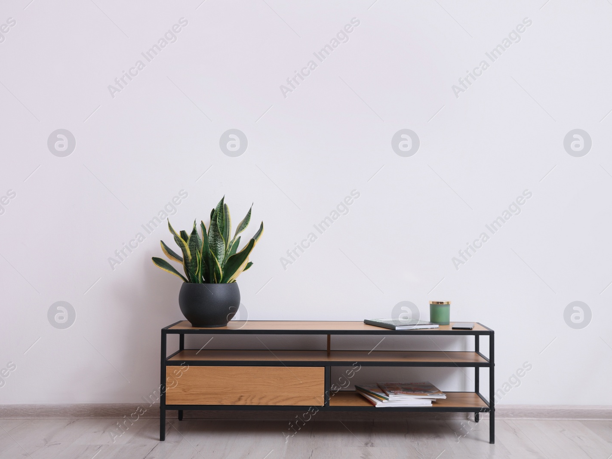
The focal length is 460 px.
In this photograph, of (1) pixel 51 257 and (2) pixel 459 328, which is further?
(1) pixel 51 257

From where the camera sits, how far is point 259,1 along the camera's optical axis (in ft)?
7.58

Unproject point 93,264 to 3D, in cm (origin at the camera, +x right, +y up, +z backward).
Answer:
(-103, -17, -226)

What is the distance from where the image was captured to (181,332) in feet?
6.18

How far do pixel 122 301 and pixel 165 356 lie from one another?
0.50m

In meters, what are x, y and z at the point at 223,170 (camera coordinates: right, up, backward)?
(-0.40, 0.29, -2.27)

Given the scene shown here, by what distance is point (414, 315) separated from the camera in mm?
2194

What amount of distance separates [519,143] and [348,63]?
93 centimetres

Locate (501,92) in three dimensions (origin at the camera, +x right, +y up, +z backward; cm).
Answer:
(97, 68, -225)

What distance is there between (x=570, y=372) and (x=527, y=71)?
1482 millimetres

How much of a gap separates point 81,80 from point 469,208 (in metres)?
2.02

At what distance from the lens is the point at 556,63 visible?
7.37 feet

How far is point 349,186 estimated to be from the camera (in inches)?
88.4

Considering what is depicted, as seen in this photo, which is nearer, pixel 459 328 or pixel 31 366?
pixel 459 328

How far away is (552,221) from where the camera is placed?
220cm

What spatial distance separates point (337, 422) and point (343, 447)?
1.02 ft

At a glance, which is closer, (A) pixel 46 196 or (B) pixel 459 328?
(B) pixel 459 328

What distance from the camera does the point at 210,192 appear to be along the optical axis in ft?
7.43

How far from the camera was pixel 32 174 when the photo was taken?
2298 millimetres

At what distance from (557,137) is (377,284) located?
1.14m

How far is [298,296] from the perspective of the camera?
2219 millimetres
